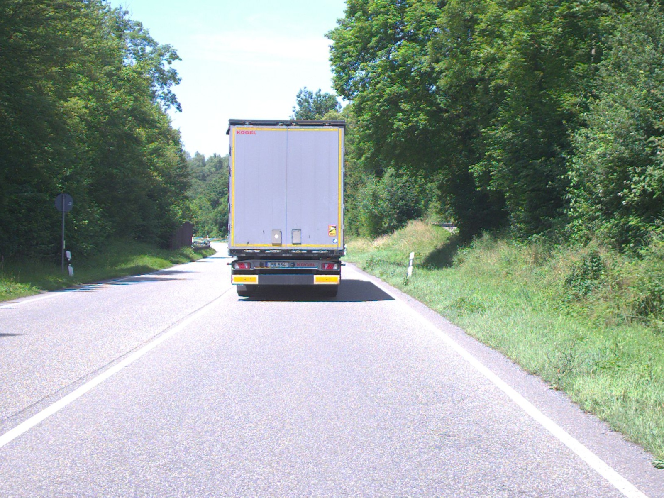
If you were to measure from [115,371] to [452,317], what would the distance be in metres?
11.7

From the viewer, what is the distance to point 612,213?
110 feet

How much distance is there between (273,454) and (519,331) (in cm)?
1131

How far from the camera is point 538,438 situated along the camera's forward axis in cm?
1085

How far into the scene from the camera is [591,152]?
3636cm

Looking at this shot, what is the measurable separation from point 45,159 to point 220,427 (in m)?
42.5

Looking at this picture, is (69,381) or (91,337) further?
(91,337)

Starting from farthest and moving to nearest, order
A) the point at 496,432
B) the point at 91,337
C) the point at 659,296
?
the point at 659,296, the point at 91,337, the point at 496,432

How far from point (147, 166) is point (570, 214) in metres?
39.2

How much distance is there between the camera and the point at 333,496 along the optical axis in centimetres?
838

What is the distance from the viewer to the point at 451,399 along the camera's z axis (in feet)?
44.1

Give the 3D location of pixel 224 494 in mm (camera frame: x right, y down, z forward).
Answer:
(-632, 1434, 8348)

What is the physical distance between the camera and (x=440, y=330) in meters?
22.9

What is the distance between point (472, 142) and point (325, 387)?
4487 centimetres

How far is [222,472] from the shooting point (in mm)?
9210

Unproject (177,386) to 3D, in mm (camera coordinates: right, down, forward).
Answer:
(-1541, 1362, 14195)

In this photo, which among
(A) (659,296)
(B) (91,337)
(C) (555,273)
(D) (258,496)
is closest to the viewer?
(D) (258,496)

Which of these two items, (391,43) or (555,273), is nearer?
(555,273)

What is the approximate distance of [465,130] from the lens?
58.1 m

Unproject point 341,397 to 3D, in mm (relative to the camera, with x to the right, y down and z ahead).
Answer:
(91, 1386, 13361)

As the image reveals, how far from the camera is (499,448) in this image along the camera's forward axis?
34.1ft

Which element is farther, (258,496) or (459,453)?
(459,453)

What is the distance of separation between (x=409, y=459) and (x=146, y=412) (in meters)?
3.18
